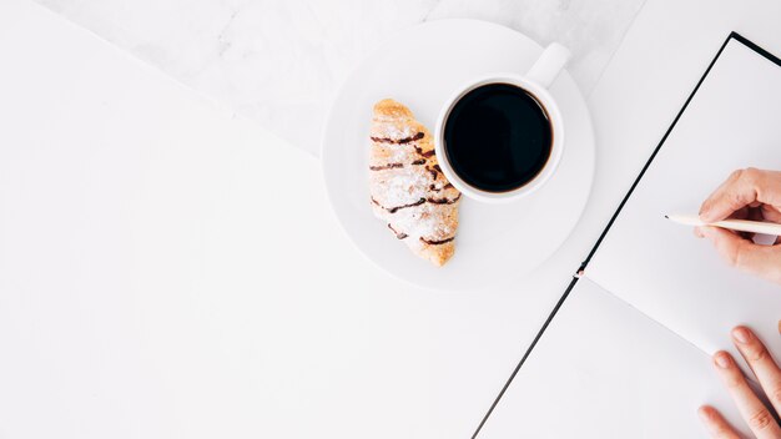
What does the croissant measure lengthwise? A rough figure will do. Maybe 12 cm.
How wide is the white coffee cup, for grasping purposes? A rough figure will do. Best guess: 8 cm.
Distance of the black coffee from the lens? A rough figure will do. It's roughly 47 cm from the lens.
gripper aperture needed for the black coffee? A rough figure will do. It measures about 7 cm.
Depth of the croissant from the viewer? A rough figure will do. Roughly 48 cm.
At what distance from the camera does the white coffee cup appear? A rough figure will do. I'd say 44 cm.
